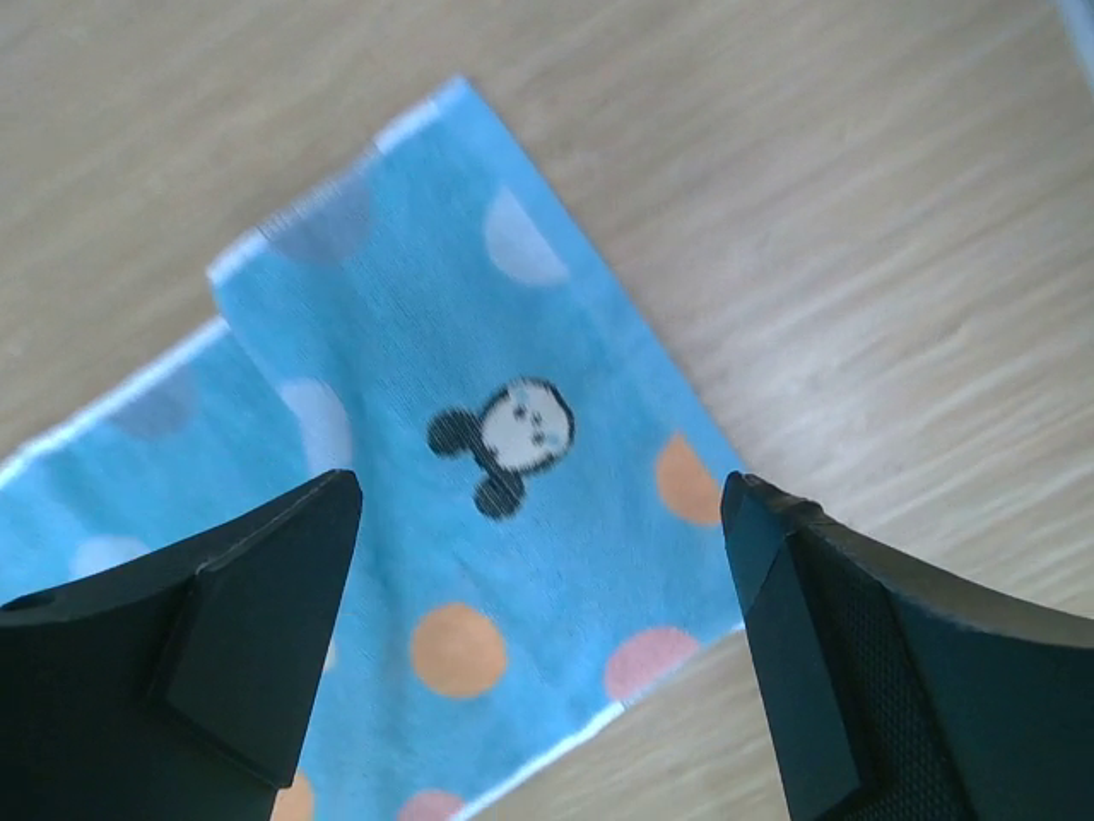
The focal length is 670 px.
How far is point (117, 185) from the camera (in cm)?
28.1
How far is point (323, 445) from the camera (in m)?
0.291
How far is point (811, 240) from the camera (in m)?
0.271
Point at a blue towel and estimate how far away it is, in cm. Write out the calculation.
Pixel: (428, 334)
Edges: (222, 319), (550, 760)
Span in the image = sqrt((550 - 222)^2 + (760 - 319)^2) = 550 px
True span ≈ 24.4 cm
Distance from the camera = focal length * true span / span in the image = 670 * 24.4 / 550 = 29.7 cm
